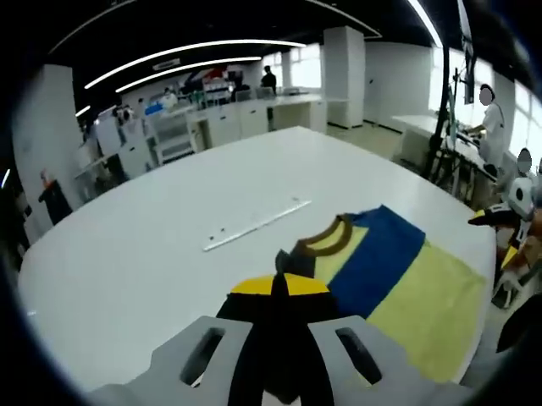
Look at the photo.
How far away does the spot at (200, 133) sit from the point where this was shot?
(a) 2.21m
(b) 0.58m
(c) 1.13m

(a)

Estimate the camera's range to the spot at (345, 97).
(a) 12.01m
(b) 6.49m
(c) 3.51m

(c)

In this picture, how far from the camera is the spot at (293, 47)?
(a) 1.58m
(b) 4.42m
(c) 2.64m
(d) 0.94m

(b)

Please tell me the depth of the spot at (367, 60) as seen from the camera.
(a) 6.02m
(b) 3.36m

(b)

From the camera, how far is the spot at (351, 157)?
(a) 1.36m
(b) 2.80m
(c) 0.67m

(c)

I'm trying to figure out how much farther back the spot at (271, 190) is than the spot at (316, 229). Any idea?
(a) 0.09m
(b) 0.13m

(b)

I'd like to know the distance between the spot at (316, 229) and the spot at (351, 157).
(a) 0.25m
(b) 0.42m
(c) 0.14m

(b)

